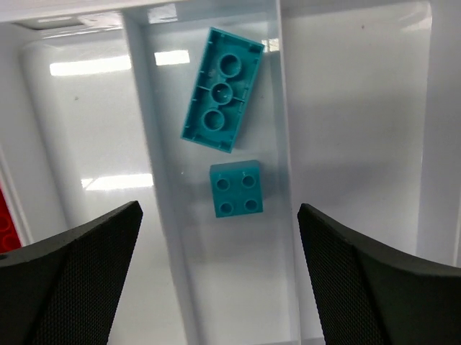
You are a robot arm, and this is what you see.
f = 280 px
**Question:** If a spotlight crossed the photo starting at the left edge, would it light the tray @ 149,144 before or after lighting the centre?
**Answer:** Before

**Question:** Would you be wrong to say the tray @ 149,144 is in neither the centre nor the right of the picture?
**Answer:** No

